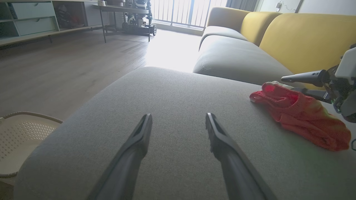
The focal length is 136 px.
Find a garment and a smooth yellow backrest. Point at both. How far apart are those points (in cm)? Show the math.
Garment: pixel (300, 116), depth ≈ 28.4 cm
Smooth yellow backrest: pixel (300, 39), depth ≈ 77.2 cm
Difference across the image ≈ 60.4 cm
Depth difference = 77.2 − 28.4 = 48.8 cm
Distance = √(difference across the image² + depth difference²) = √(60.4² + 48.8²) = 77.7 cm
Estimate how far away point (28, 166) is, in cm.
22.4
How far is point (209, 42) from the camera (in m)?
1.107
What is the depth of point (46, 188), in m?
0.200
